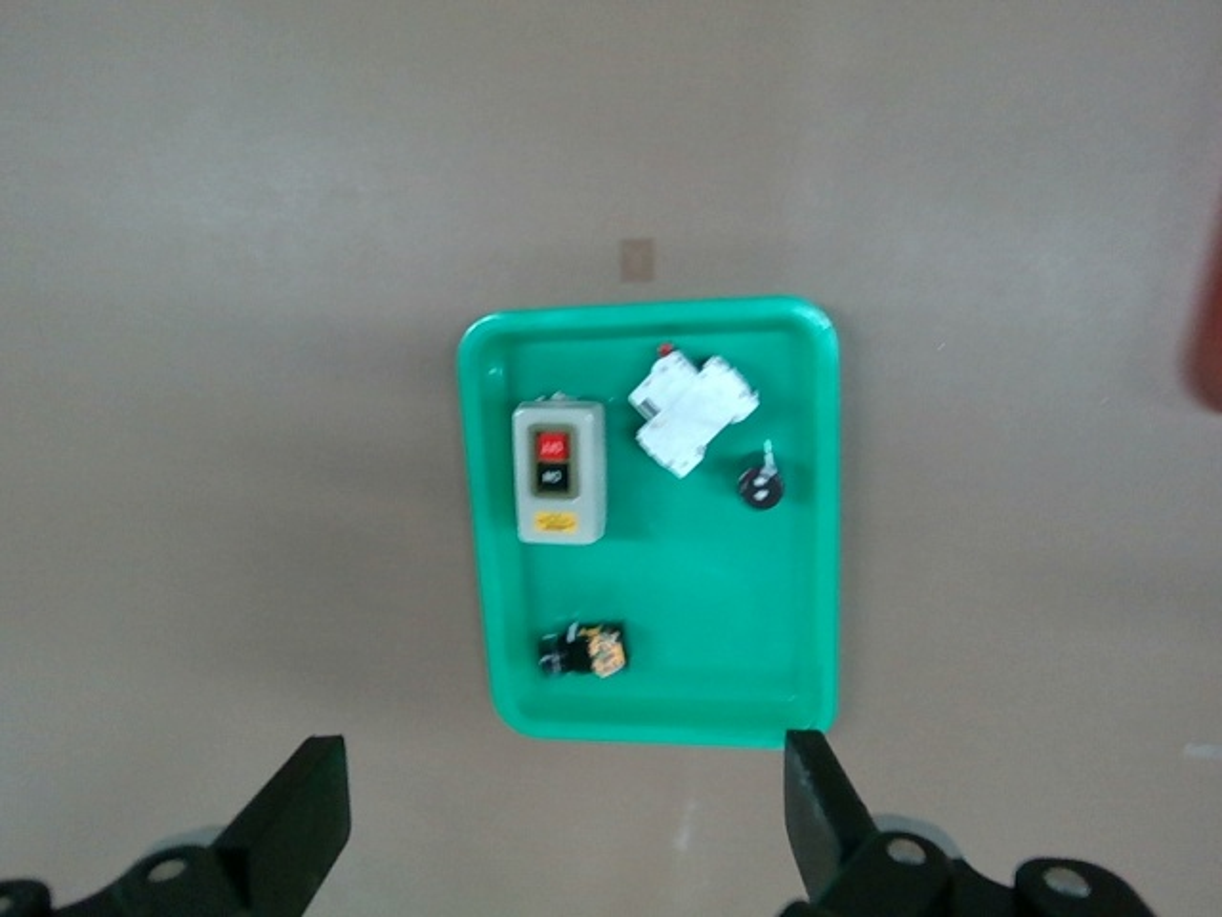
What's the distance between the white breaker at (692, 411) and the grey switch box at (562, 472)? 9.6 cm
Can I get the width of the white breaker? 7.8 cm
